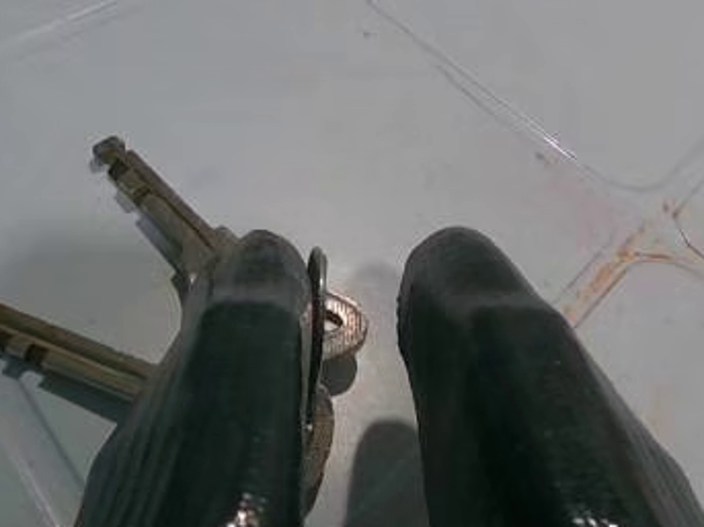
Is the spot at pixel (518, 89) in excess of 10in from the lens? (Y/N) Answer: N
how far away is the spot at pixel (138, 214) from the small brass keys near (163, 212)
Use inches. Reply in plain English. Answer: A straight line from the small brass keys near (163, 212) to the spot at pixel (138, 214) would be 0.2in long.
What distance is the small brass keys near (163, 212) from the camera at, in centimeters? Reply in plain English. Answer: In this image, the depth of the small brass keys near (163, 212) is roughly 13.4cm.
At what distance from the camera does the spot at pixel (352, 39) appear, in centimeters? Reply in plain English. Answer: The distance between the lens and the spot at pixel (352, 39) is 18.4cm.
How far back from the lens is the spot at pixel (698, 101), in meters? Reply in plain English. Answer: From where the picture was taken, the spot at pixel (698, 101) is about 0.192m away.
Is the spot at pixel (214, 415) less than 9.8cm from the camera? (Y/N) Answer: Y
